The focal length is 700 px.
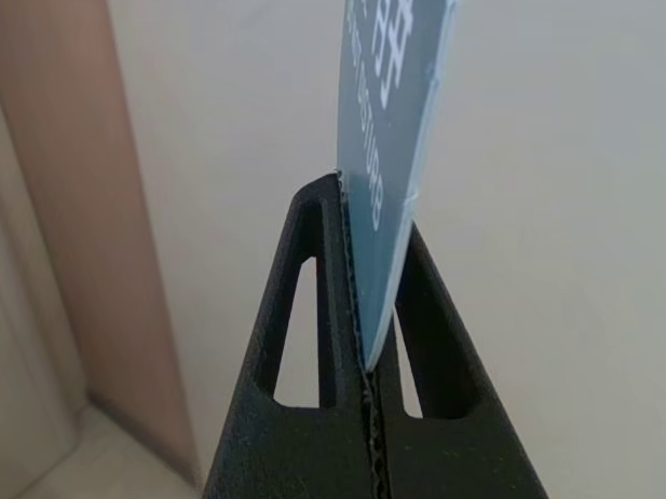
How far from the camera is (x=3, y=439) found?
986mm

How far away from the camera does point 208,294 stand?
70.8cm

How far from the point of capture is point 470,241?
0.464 metres

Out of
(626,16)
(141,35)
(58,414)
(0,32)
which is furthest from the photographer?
(58,414)

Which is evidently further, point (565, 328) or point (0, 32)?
point (0, 32)

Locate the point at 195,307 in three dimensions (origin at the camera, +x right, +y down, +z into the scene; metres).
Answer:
(-0.149, 0.062, 0.739)

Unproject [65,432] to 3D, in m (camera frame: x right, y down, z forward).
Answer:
(-0.433, 0.295, 1.090)

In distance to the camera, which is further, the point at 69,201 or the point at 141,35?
the point at 69,201

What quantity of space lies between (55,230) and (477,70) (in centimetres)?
74.3

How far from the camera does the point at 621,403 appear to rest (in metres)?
0.462

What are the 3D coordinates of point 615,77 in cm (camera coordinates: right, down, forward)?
(13.8, -8.5, 35.1)

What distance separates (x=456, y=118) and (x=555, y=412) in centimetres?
22.5

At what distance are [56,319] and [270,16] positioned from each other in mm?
770

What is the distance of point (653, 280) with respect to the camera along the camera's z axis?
40.0 centimetres

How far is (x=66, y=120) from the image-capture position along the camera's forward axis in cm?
77.2

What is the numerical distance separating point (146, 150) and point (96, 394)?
70.1cm

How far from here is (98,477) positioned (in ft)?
3.513

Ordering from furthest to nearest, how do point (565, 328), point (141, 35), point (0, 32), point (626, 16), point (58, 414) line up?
point (58, 414) → point (0, 32) → point (141, 35) → point (565, 328) → point (626, 16)

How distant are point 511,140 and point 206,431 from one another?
64.9 centimetres

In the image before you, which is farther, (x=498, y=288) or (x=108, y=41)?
(x=108, y=41)

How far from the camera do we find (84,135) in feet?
2.510

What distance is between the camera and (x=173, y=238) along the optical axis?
2.264 ft

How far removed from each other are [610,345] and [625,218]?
0.093 m
